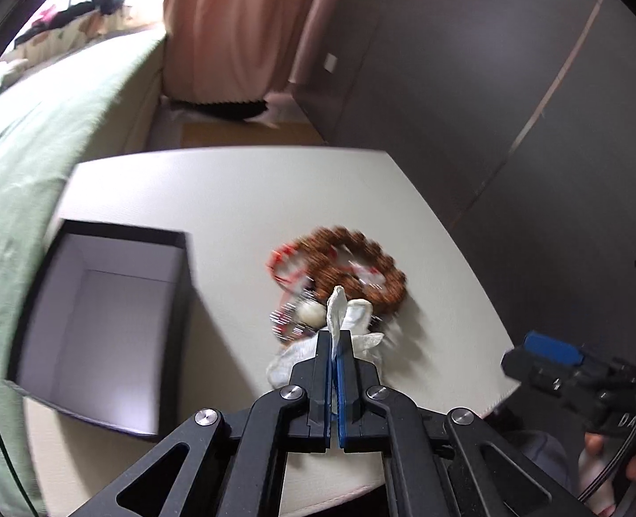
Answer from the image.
Operator: Is pixel (353, 123) nearer the camera than pixel (113, 385) is? True or false?
Robot: false
Operator: What margin of depth does pixel (243, 127) have over pixel (237, 204) in cm? Roughly is fine. Spell it out.
Robot: ninety-two centimetres
Operator: How far does the camera sit from pixel (294, 215) in cm? Roughly is fine. Spell it out.
Robot: twenty-six centimetres
Operator: Pixel (425, 407) further away than pixel (308, 49)? True or false?
Robot: false
